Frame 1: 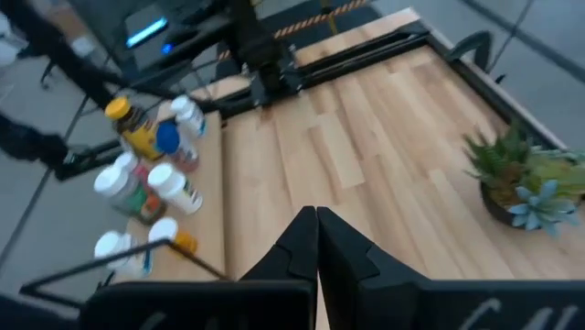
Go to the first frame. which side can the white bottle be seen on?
Left
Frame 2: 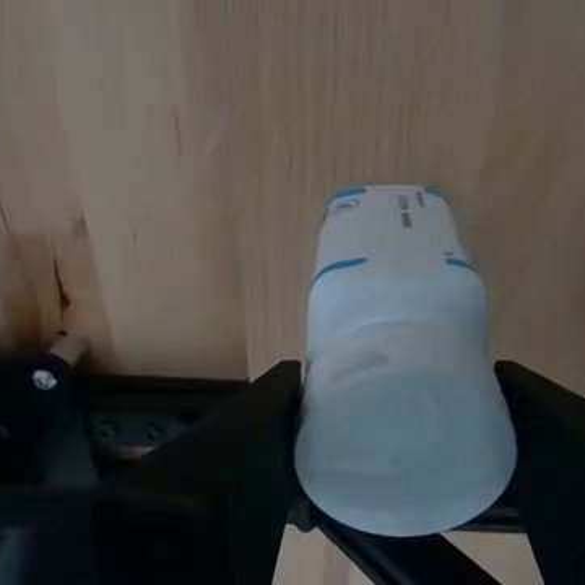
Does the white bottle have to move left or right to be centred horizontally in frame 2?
Left
